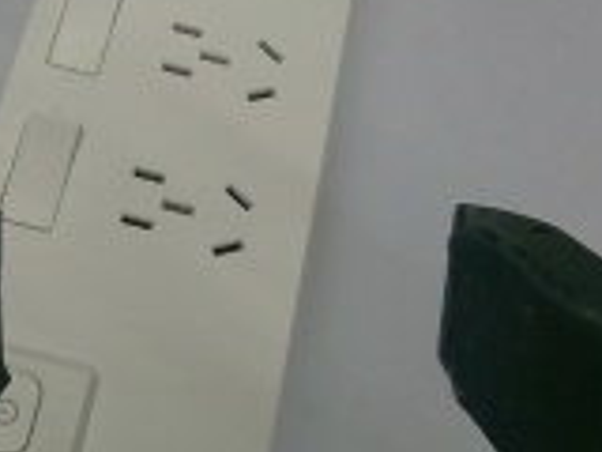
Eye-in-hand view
Pick the nearer of the point at (585, 288) and the power strip at (182, 118). The point at (585, 288).
Report the depth value at the point at (449, 84). (Unit: centimeters) 26.3 centimetres.
The power strip at (182, 118) to the point at (566, 419), how far, in centimeters? 14.3 centimetres.
Measure the point at (509, 148) to the point at (434, 261), straight line. (Unit: centimeters) 4.5 centimetres.
